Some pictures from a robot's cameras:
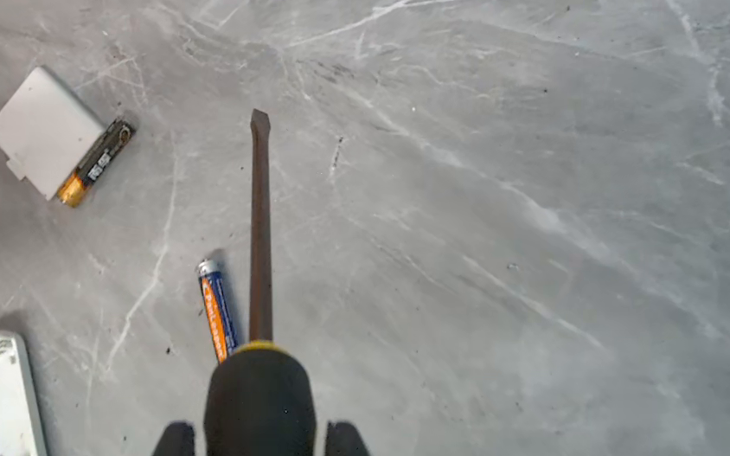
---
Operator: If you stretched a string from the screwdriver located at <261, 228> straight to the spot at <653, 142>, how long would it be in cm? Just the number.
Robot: 16.7
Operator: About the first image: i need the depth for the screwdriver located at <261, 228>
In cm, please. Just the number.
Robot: 15.3
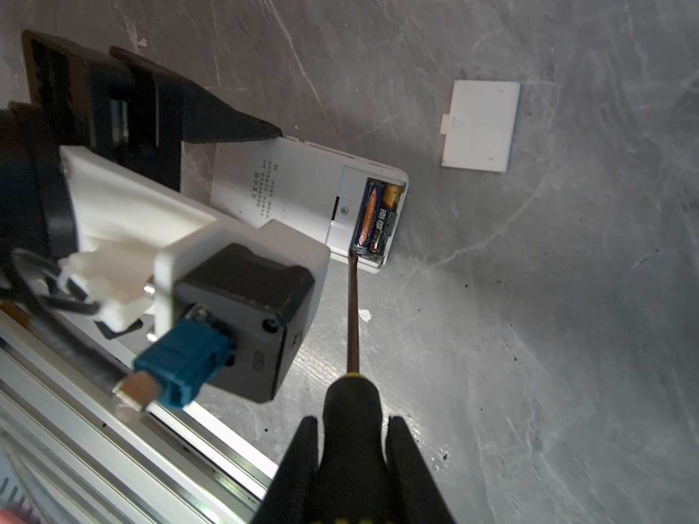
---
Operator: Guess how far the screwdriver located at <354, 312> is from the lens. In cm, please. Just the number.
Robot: 14.9
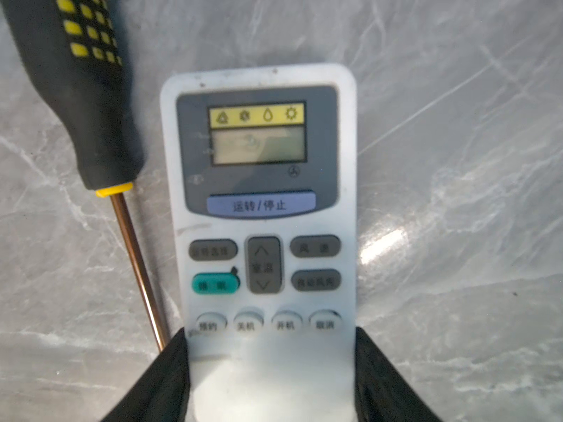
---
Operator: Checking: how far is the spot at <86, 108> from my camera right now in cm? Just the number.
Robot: 7.6
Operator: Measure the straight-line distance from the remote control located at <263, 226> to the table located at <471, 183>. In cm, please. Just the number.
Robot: 8.2
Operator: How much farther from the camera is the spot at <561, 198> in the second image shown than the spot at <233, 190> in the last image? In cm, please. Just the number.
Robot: 11.1
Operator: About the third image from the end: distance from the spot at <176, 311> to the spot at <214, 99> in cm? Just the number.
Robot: 8.7
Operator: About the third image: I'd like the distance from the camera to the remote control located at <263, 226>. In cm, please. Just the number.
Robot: 7.6
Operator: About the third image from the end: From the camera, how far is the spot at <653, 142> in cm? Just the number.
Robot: 24.5
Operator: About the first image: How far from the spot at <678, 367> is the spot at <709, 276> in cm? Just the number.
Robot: 3.2
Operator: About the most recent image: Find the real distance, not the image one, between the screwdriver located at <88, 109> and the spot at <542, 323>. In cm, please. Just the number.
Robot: 19.4
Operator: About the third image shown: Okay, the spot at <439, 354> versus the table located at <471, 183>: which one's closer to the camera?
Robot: table located at <471, 183>
